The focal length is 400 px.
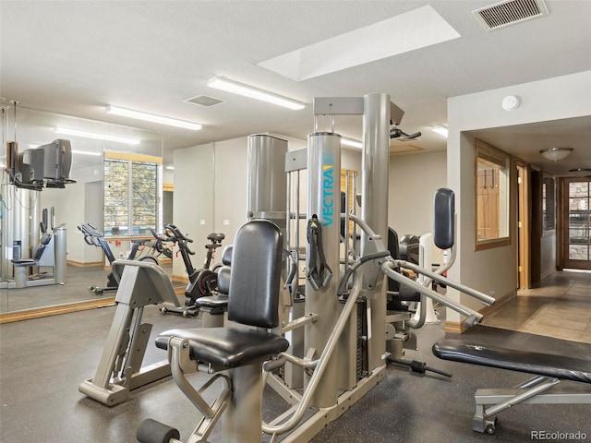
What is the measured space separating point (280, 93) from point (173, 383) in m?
3.20

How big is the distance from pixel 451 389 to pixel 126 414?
88.1 inches

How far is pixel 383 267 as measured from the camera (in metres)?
2.42

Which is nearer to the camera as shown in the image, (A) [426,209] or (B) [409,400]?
(B) [409,400]

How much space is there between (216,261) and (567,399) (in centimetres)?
584

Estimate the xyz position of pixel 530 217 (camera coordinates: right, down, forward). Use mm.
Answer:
(4279, -76, 7305)

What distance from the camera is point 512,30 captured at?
9.88ft

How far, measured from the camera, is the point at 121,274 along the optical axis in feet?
10.2

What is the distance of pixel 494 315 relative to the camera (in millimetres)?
5207

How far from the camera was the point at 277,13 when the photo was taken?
2791 mm

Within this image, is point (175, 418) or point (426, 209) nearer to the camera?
point (175, 418)

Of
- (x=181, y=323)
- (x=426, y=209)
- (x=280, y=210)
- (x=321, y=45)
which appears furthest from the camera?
(x=426, y=209)

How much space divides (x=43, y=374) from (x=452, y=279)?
157 inches

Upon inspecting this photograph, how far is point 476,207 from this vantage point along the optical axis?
4.86 m

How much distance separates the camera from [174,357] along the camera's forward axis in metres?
1.59

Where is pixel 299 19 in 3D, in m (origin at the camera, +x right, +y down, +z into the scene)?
(0.03, -1.45, 2.88)

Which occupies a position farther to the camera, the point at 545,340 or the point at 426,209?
the point at 426,209

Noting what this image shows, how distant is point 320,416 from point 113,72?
142 inches

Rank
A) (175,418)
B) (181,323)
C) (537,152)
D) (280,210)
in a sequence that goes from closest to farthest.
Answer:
(175,418) → (280,210) → (181,323) → (537,152)

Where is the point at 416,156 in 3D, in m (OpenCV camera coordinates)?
(2.60, -1.39, 8.59)

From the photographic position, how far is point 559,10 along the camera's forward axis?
8.91 feet

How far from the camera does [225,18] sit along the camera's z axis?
9.45ft

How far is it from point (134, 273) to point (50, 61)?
230 centimetres
